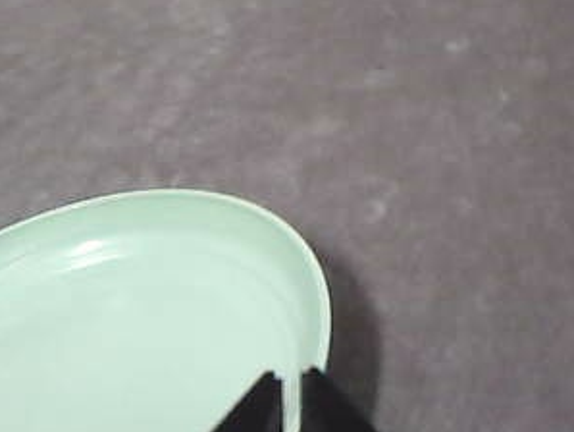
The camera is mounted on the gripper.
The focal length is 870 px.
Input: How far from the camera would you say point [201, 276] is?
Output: about 33.9 cm
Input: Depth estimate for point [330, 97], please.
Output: about 44.5 cm
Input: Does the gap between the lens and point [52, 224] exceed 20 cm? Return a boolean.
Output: true
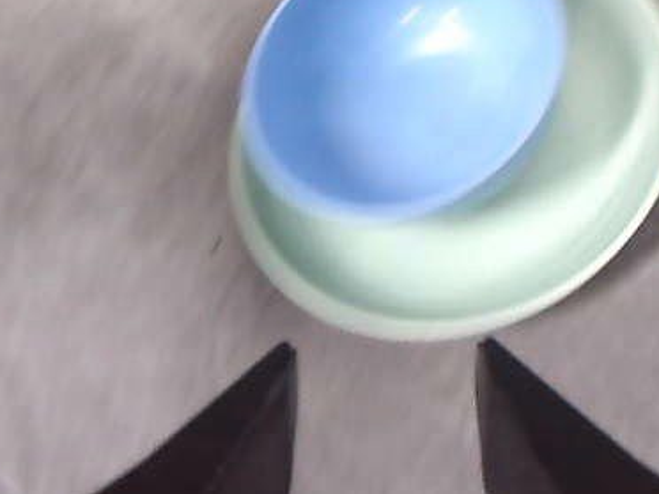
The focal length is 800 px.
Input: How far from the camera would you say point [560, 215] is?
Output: about 31.8 cm
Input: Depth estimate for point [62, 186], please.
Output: about 45.0 cm
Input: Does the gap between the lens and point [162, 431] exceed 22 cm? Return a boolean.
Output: true
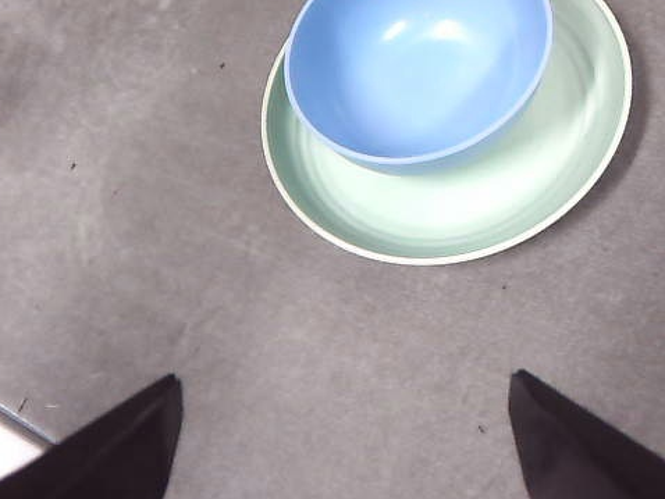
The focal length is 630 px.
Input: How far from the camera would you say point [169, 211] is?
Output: about 39.7 cm
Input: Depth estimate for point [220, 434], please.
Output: about 33.9 cm
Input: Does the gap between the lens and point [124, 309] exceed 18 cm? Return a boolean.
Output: true
